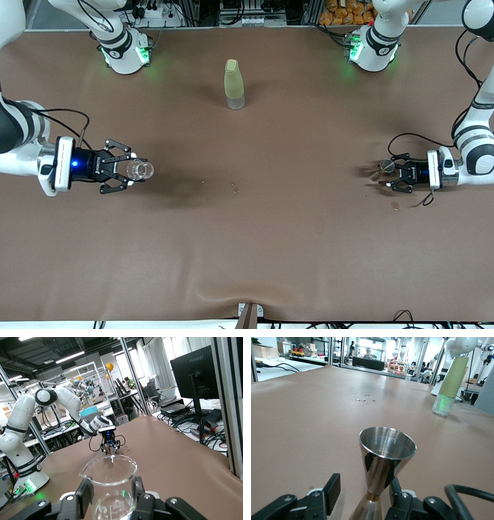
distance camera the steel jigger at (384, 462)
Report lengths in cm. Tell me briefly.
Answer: The camera is 10.6 centimeters from the steel jigger at (384, 462).
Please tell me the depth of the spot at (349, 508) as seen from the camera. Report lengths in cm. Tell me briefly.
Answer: Close to 18.8 centimeters.
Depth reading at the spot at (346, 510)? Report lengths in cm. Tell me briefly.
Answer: Somewhere near 18.4 centimeters.
